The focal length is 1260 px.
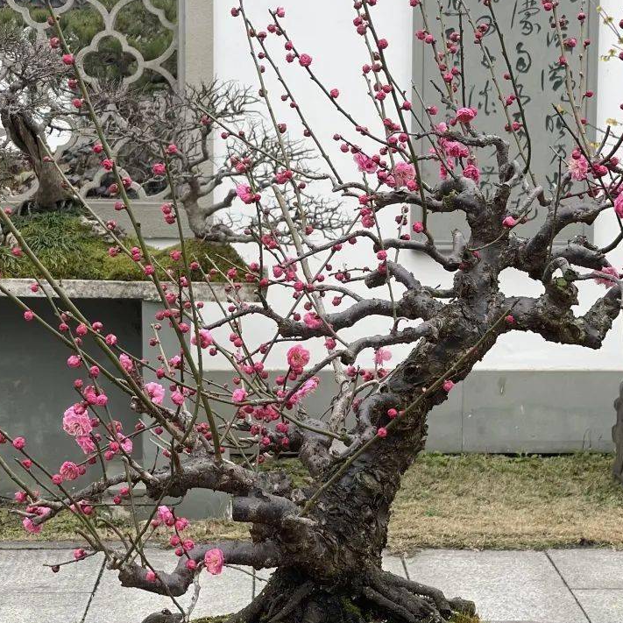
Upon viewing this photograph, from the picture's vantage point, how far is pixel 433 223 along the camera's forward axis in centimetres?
682

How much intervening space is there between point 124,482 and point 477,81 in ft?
14.5

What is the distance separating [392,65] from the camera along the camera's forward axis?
678 centimetres

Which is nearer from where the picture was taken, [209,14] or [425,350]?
[425,350]

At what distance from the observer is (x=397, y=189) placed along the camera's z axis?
284 centimetres

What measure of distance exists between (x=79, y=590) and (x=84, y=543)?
31.6 inches

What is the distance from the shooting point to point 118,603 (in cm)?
496

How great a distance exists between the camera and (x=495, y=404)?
23.0 ft

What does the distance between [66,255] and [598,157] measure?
11.1ft

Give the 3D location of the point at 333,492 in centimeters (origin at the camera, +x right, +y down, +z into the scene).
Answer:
(5, 42, 292)

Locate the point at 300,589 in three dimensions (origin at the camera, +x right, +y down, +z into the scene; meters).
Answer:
(-0.03, 0.66, 2.97)

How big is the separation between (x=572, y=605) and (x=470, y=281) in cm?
243

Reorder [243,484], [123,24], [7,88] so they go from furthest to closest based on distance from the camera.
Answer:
[123,24] > [7,88] > [243,484]

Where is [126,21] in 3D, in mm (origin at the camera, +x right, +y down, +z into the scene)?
(-994, -1559, 6797)

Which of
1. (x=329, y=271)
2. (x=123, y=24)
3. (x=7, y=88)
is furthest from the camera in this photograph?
(x=123, y=24)

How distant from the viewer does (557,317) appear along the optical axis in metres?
2.91

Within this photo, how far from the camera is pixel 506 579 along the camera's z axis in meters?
5.20

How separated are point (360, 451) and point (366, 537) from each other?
0.53 metres

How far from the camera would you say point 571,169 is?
2905mm

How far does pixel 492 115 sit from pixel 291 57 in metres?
4.10

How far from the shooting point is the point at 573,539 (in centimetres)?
570

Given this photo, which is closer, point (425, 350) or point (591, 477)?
point (425, 350)

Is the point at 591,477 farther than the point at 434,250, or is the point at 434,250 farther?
the point at 591,477
